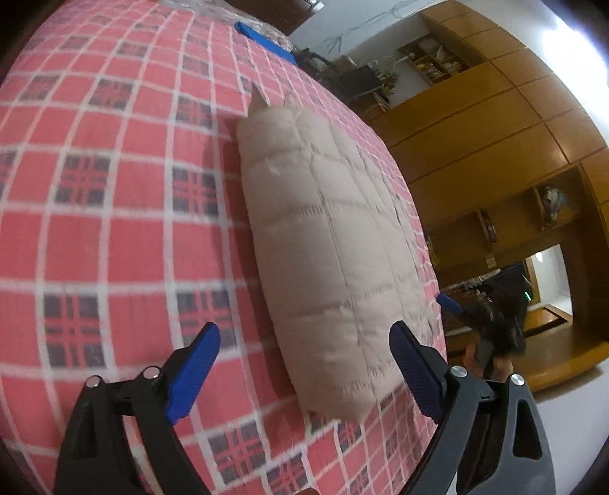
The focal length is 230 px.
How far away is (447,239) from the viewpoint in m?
1.53

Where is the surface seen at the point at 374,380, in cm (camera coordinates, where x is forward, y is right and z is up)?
(14.0, 4.9, -8.2)

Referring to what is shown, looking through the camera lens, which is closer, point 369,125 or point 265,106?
point 265,106

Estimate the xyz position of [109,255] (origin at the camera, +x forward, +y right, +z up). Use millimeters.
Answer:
(100, -109, 2)

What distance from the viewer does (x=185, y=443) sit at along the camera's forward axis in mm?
92

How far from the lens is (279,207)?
0.16 meters

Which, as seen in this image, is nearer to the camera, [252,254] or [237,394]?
[237,394]

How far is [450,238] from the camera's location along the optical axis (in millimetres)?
1511

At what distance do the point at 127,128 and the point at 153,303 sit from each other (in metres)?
0.14

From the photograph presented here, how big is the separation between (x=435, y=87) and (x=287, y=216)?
2137 mm

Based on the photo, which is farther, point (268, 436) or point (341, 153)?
point (341, 153)

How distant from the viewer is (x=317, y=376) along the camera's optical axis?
0.465 ft

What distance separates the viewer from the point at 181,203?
145 mm

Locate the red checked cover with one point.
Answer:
[107, 213]

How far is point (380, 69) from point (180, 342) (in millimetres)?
3236

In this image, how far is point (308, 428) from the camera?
153 mm

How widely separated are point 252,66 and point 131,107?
279 millimetres

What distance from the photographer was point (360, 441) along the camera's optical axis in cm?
18.5

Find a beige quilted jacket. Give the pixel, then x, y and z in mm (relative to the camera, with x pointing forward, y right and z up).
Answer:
(324, 236), at (156, 14, 16)
